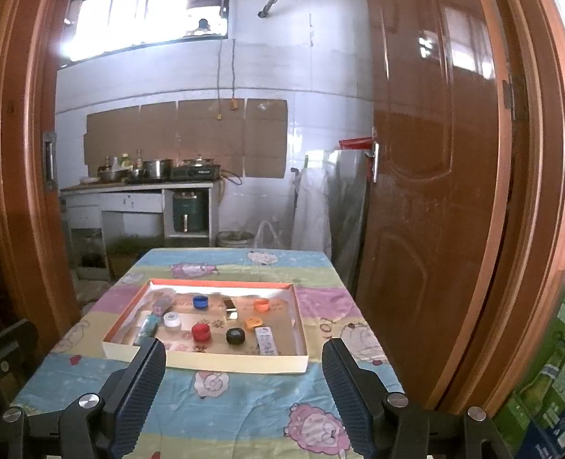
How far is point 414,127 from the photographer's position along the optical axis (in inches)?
32.45

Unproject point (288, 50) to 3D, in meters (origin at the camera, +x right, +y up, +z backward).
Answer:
(0.101, 1.527, -2.100)

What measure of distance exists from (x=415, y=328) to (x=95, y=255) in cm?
220.3

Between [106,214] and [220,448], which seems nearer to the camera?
[220,448]

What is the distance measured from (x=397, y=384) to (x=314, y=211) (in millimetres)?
1365

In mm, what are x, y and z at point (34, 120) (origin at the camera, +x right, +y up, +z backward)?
(-359, 184, -290)

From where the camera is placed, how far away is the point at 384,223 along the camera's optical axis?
3.651 feet

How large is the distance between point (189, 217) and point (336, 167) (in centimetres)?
122.8

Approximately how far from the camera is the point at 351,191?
5.914 feet

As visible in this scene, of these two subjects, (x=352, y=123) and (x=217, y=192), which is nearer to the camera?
(x=217, y=192)

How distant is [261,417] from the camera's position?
0.282 m

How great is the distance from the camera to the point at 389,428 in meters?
0.064

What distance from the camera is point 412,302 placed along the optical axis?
80.8 cm

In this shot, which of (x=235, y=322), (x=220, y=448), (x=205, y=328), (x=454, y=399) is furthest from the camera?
(x=454, y=399)

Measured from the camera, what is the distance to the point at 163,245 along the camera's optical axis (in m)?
1.986

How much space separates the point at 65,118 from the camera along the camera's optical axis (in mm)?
2016

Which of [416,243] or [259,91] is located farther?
[259,91]

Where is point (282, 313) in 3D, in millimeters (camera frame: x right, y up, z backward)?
(1, -152, -510)

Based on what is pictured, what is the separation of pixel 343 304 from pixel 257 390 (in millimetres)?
295

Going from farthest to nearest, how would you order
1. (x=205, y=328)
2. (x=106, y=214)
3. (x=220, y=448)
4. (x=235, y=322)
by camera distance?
(x=106, y=214)
(x=235, y=322)
(x=205, y=328)
(x=220, y=448)

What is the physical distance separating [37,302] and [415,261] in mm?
935

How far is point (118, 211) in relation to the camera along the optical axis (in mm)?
1826

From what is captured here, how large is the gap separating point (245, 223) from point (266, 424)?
2.151 metres
